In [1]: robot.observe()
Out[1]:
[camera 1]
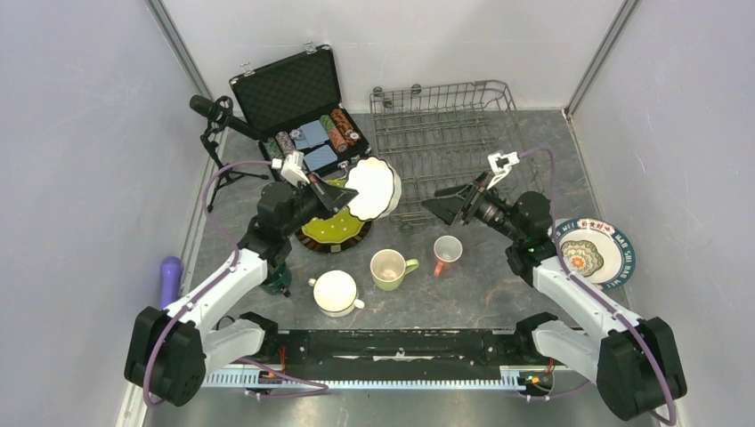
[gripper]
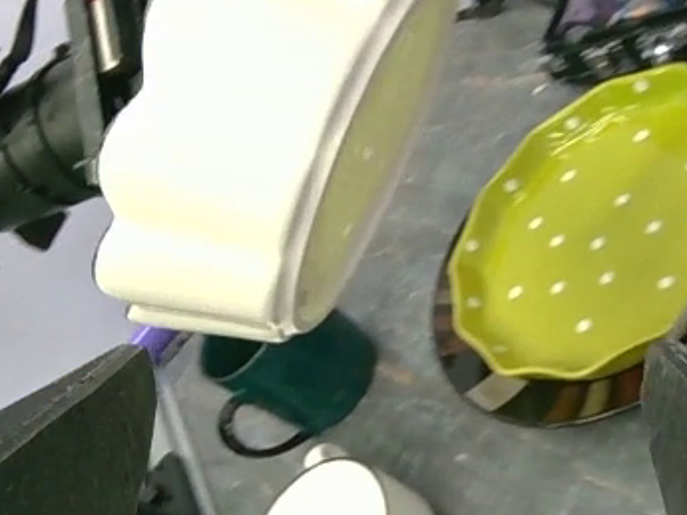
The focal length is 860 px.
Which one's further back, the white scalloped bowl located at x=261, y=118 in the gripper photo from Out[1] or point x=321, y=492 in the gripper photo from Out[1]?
point x=321, y=492 in the gripper photo from Out[1]

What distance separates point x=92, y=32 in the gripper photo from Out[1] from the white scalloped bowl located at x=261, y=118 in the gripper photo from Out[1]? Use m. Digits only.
0.160

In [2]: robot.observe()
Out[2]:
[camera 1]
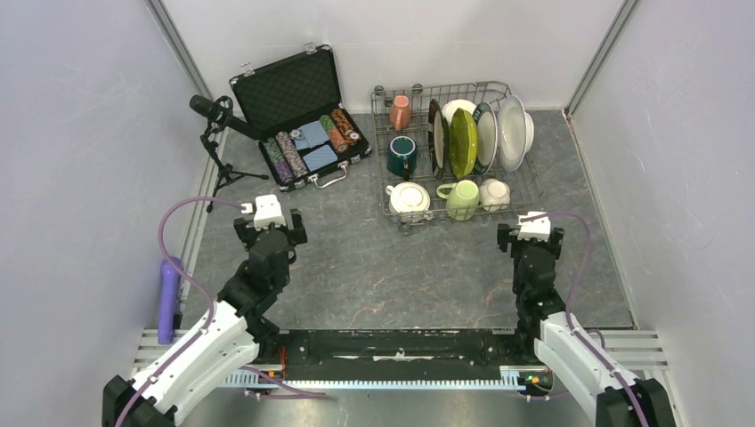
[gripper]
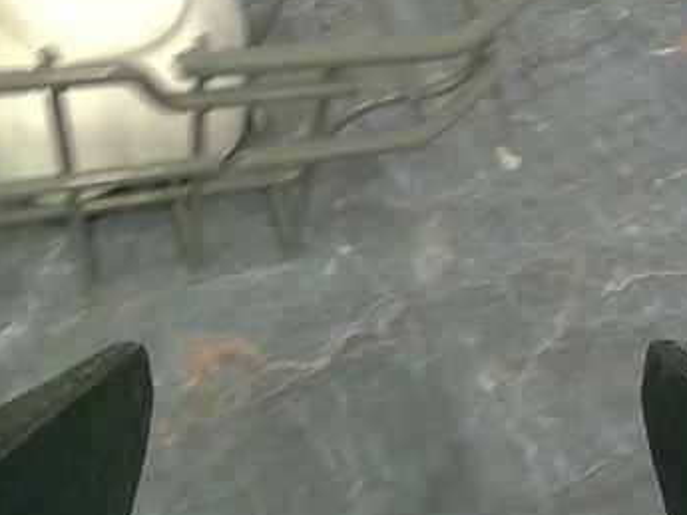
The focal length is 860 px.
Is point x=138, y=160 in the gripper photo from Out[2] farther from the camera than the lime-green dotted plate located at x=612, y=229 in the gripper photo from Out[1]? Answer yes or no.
no

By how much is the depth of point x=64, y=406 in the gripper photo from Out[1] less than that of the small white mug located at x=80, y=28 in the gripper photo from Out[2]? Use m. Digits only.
0.118

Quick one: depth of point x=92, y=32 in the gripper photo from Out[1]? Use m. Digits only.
0.324

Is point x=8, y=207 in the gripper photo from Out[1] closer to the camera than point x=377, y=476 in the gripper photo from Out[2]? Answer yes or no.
no

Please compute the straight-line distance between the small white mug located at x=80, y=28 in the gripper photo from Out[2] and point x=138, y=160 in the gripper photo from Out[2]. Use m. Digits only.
0.037

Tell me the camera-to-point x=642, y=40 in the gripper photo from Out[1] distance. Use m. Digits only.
0.510

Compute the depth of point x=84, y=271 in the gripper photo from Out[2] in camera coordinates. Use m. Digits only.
0.249

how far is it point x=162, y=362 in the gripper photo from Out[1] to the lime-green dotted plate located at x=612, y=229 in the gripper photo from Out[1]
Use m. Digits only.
0.487

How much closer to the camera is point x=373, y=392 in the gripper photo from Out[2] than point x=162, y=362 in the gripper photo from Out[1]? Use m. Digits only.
0.565

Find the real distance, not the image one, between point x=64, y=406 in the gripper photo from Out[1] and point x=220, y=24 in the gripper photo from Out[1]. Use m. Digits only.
0.105

